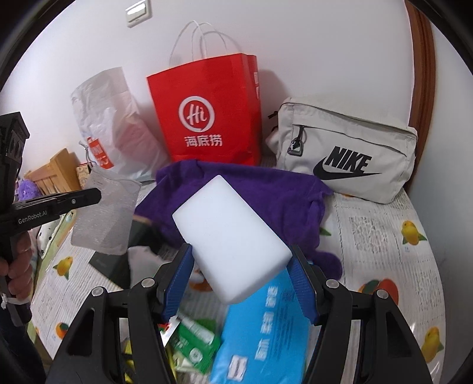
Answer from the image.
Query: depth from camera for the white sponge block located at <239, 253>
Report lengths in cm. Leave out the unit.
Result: 10.0
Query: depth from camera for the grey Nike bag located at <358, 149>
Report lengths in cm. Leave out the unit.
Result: 28.4
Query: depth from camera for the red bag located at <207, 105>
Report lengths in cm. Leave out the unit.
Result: 32.9
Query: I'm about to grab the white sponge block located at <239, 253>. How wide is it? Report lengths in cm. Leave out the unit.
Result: 4.8
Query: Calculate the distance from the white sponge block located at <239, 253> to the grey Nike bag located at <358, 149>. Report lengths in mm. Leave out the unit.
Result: 318
